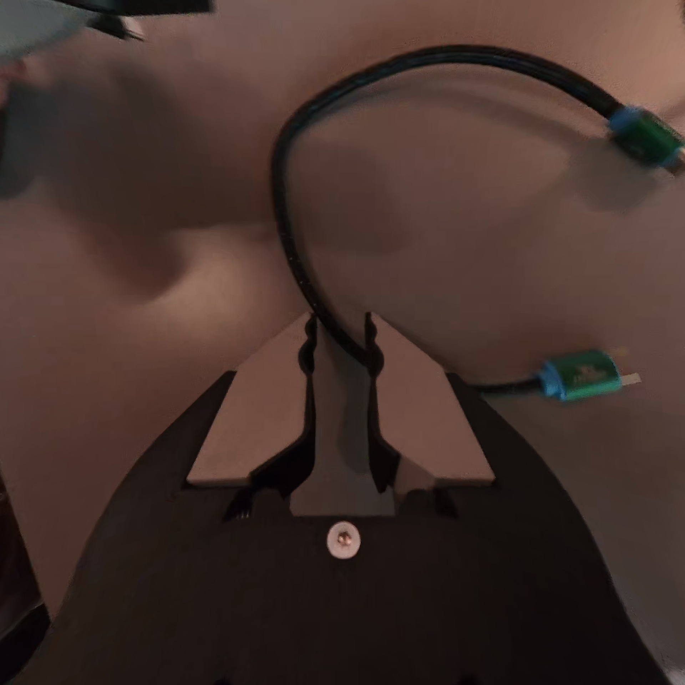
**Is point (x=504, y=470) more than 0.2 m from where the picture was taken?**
Nope

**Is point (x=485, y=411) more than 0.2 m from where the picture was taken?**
Nope

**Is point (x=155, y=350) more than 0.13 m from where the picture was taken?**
Yep

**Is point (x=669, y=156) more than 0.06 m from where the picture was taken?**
Yep

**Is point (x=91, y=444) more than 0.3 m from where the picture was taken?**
Nope

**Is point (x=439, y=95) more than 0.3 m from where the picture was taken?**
Nope

